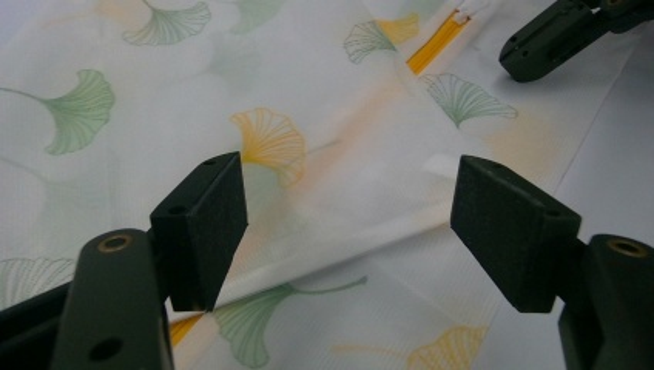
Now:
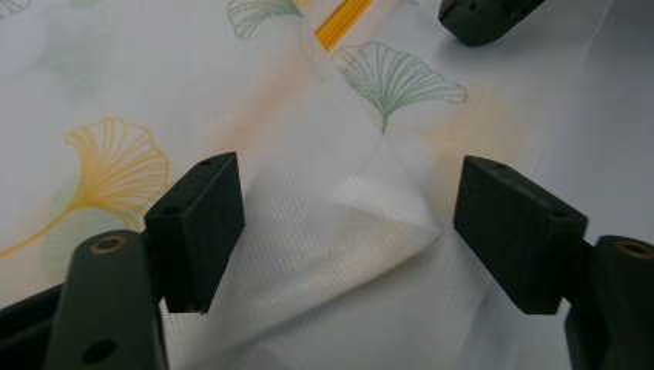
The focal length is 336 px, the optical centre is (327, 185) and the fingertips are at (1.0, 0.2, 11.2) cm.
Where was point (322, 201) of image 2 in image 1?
[418, 169]
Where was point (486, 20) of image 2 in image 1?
[534, 64]
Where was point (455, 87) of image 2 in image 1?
[508, 108]
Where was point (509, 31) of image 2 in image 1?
[550, 72]
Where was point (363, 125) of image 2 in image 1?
[443, 123]
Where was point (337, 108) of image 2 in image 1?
[422, 115]
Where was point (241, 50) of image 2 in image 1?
[353, 70]
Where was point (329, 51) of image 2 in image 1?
[416, 75]
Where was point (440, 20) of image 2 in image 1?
[499, 61]
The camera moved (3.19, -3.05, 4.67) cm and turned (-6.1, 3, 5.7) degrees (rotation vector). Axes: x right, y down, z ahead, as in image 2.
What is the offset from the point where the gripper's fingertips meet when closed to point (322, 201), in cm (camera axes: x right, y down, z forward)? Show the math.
In image 1: (418, 169)
Lens distortion: small
Without the rotation = (418, 169) rotated by (6.1, -3, -5.7) degrees = (397, 125)
Shift in y = 125 - 201 = -76 px
Pixels from centre = 125 - 185 = -60 px
Depth = (focal length × move down - pixels from centre × move ahead) / shift = (336 × (-3.05) - (-60) × 4.67) / (-76) = (-1024.8 - (-280.2)) / (-76) = -744.6 / (-76) = 9.8 cm
Right of the camera = (x - centre x) × depth / focal length = (322 - 327) × 9.8 / 336 = -0.1 cm
Down from the camera = (y - centre y) × depth / focal length = (201 - 185) × 9.8 / 336 = 0.5 cm
From the fingertips = (right, down, depth) - fingertips = (-0.1, 0.5, 9.8) - (1.0, 0.2, 11.2) = (-1.1, 0.3, -1.4) cm
Between the fingers? yes
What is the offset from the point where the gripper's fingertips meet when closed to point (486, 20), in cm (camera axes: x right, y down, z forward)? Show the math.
In image 1: (534, 64)
Lens distortion: small, but there's too little parallax to triangulate reliably
Estimated depth ≈ 12.2 cm
Right of the camera = (x - centre x) × depth / focal length = (486 - 327) × 12.2 / 336 = 5.8 cm
Down from the camera = (y - centre y) × depth / focal length = (20 - 185) × 12.2 / 336 = -6.0 cm
From the fingertips = (right, down, depth) - fingertips = (5.8, -6.0, 12.2) - (1.0, 0.2, 11.2) = (4.8, -6.2, 1.0) cm
Between the fingers? no
